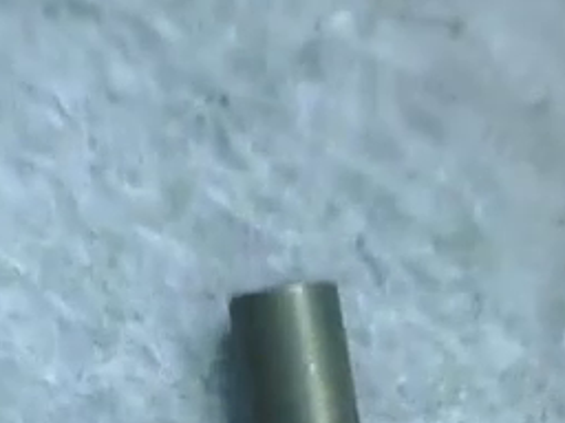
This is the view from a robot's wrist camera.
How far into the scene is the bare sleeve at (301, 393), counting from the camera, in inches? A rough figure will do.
6 in
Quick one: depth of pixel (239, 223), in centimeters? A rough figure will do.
17 cm
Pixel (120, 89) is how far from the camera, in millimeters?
174 mm
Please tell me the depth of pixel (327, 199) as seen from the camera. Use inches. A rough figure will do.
7 in
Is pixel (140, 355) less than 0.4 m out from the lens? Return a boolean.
true
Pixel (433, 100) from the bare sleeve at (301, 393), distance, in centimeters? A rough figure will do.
6 cm
